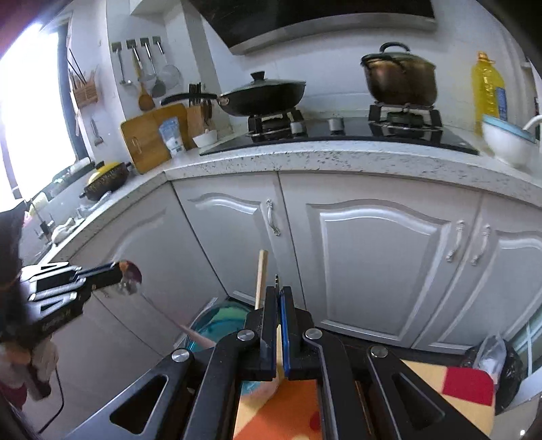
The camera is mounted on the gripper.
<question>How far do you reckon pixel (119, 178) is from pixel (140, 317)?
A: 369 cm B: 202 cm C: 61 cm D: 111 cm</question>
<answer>C: 61 cm</answer>
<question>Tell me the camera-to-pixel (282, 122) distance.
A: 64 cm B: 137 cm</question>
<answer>A: 64 cm</answer>
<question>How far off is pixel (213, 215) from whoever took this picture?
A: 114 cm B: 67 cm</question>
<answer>B: 67 cm</answer>
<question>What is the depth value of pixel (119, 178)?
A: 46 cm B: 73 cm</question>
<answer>B: 73 cm</answer>
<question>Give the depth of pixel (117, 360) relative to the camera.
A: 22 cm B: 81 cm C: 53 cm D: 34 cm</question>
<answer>C: 53 cm</answer>
